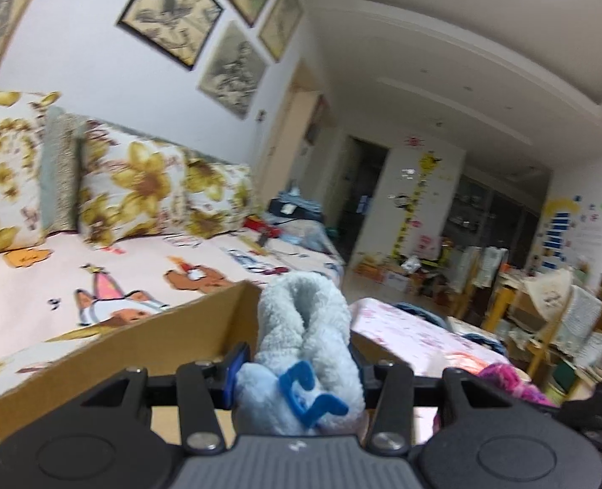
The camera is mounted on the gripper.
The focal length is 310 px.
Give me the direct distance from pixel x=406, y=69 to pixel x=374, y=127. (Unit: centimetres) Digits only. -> 148.8
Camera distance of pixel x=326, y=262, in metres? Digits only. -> 1.629
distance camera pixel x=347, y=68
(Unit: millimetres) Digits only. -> 2693
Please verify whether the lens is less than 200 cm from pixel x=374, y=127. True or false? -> false
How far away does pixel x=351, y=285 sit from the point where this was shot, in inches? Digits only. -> 126.6
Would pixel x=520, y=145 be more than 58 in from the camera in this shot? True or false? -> true
